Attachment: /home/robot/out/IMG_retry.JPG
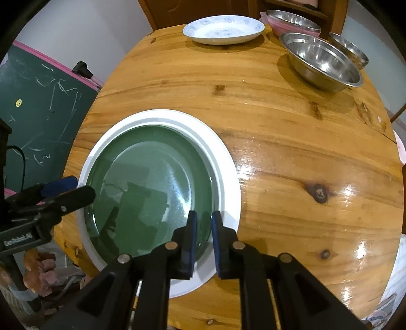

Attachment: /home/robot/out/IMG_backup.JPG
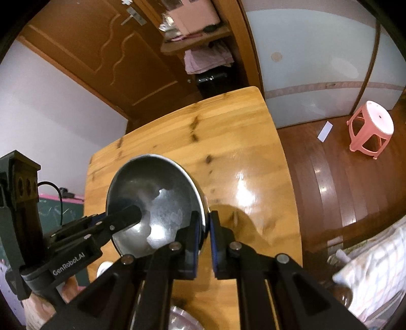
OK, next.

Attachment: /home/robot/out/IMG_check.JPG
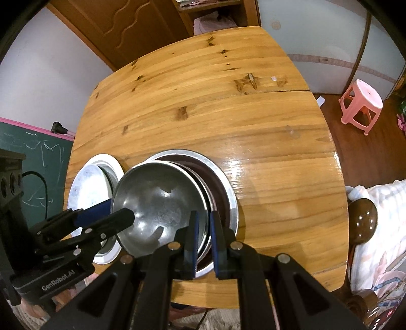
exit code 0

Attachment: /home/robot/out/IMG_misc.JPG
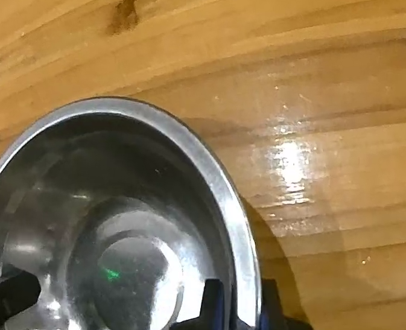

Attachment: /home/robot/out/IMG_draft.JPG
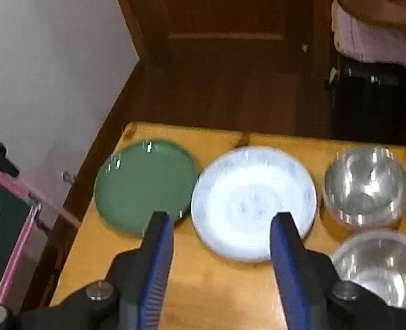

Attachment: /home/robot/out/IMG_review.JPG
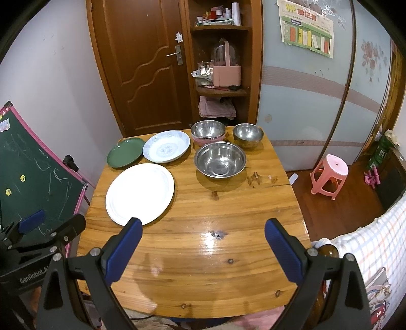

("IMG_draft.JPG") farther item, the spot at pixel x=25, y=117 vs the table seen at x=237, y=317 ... spot at pixel x=25, y=117
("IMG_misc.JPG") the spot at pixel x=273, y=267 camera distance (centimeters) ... 15
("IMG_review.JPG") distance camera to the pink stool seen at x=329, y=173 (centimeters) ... 93
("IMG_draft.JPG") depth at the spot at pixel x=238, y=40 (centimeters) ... 154
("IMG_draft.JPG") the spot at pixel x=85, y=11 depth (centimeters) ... 129
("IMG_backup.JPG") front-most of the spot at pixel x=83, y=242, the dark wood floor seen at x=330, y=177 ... spot at pixel x=83, y=242
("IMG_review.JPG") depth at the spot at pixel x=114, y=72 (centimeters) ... 107
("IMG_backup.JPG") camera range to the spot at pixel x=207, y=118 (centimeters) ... 34
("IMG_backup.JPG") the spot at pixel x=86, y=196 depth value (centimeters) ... 48
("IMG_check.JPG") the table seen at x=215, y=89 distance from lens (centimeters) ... 25
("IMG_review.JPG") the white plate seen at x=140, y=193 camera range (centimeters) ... 45
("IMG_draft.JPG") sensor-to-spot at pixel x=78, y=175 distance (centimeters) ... 141
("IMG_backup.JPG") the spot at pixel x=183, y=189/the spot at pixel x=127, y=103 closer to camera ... spot at pixel x=183, y=189
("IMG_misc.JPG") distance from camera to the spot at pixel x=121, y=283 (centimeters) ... 17
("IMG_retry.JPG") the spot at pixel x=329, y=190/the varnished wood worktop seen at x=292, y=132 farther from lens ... varnished wood worktop seen at x=292, y=132
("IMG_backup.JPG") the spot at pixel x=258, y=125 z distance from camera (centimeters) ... 28
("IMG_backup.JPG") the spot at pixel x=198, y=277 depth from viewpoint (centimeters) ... 24
